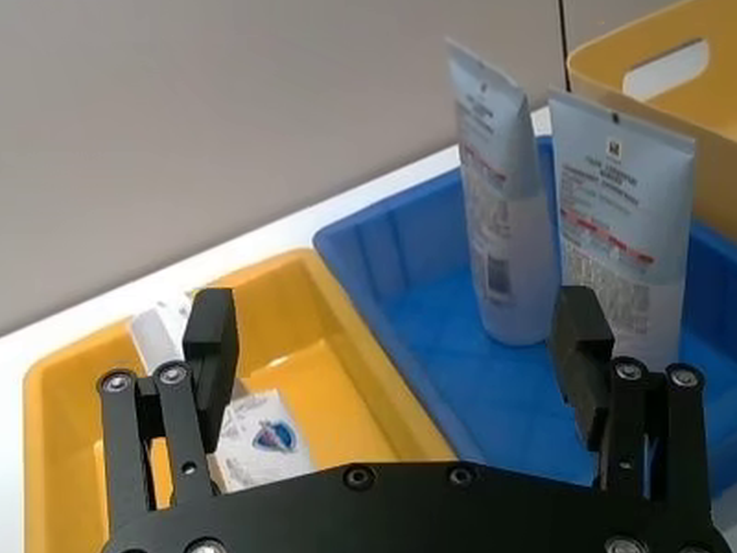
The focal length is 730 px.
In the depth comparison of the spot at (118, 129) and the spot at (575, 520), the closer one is the spot at (575, 520).
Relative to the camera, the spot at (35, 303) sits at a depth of 21.8 inches.
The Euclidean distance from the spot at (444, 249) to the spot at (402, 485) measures 14.9 inches.
